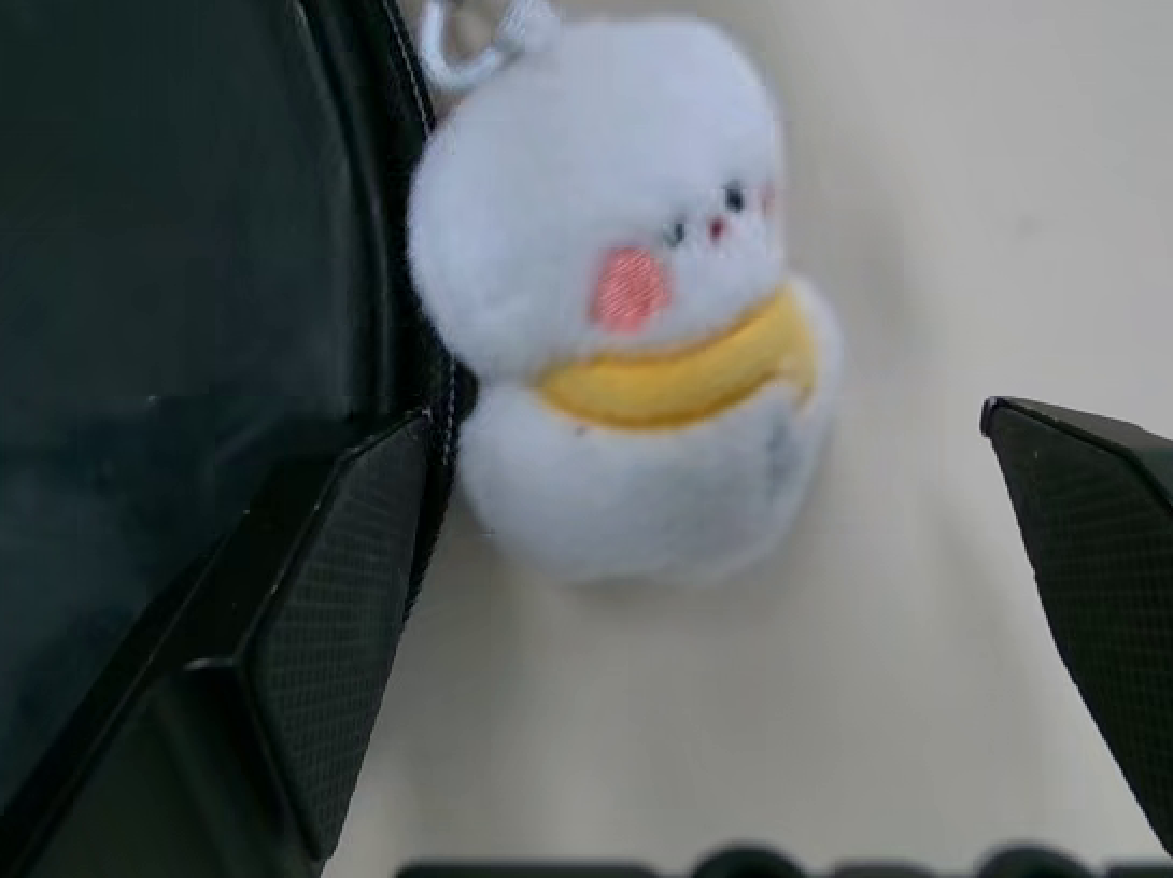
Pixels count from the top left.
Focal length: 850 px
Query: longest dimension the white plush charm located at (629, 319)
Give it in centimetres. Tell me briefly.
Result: Somewhere around 6.8 cm.
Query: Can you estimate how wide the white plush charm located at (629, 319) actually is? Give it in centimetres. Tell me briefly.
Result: It measures about 3.9 cm.
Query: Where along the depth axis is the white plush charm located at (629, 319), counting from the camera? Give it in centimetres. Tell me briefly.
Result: I'd estimate 9.0 cm.
